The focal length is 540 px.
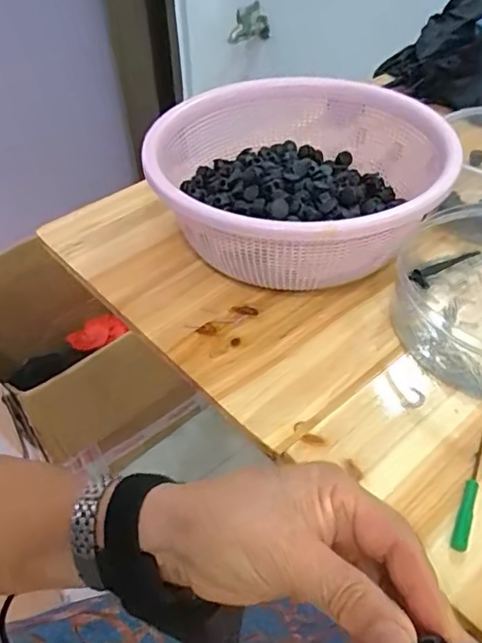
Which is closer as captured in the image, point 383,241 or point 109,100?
point 383,241

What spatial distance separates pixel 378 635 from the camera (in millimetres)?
199

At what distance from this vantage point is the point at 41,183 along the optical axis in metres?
1.221

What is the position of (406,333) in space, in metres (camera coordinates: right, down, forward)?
(0.142, 0.010, 0.465)

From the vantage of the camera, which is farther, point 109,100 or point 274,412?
point 109,100

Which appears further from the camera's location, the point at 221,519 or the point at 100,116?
the point at 100,116

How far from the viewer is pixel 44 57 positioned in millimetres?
928

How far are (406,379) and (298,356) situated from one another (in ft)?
0.290

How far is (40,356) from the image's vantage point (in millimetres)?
1382

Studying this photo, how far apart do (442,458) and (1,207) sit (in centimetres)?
115.0

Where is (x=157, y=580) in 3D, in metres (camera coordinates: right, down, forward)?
(-0.043, 0.134, 0.272)

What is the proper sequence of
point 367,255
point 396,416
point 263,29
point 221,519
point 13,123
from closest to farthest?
point 221,519
point 396,416
point 367,255
point 13,123
point 263,29

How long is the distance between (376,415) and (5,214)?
43.56 inches

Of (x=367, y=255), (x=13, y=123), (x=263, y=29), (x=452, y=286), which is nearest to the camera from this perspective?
(x=367, y=255)

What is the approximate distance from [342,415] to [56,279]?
1087mm

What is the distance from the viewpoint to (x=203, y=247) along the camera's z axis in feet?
1.628

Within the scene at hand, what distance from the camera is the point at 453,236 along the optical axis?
0.558 m

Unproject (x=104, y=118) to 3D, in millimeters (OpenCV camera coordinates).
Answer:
(-279, -411, 1138)

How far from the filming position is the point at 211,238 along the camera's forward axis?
46.7 centimetres

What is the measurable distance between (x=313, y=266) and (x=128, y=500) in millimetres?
256

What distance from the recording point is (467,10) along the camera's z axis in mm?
794

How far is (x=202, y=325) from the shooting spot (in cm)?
48.5

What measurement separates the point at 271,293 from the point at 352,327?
0.083 meters
